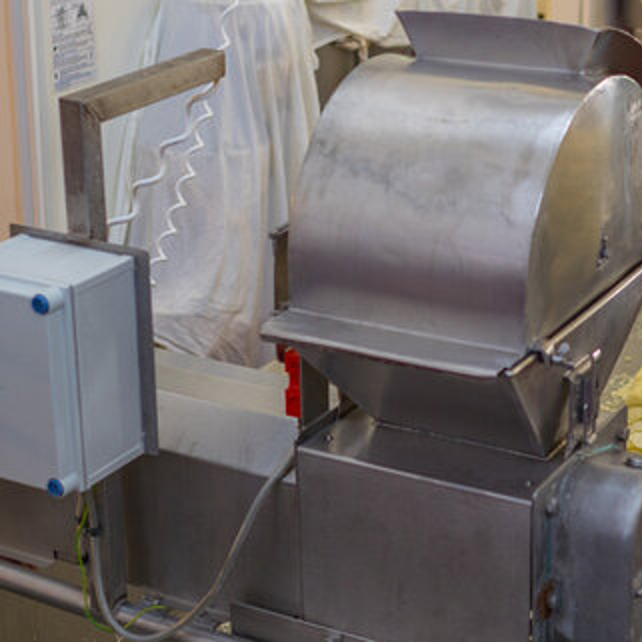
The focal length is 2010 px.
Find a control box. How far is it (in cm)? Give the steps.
Position in the image: (43, 363)
Opposite edges: (27, 237), (61, 495)
Span in the image = sqrt((61 - 27)^2 + (495 - 237)^2) = 260 px
Actual span ≈ 39.6 cm
Depth = focal length * actual span / span in the image = 2010 * 39.6 / 260 = 306.1 cm
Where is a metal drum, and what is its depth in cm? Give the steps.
Position in the image: (477, 225)
Opposite edges: (381, 421), (577, 29)
Span in the image = sqrt((577 - 381)^2 + (421 - 29)^2) = 438 px
Actual span ≈ 64.5 cm
Depth = focal length * actual span / span in the image = 2010 * 64.5 / 438 = 296.0 cm
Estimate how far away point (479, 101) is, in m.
2.959
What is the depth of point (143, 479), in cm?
325.0
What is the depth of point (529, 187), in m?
2.856
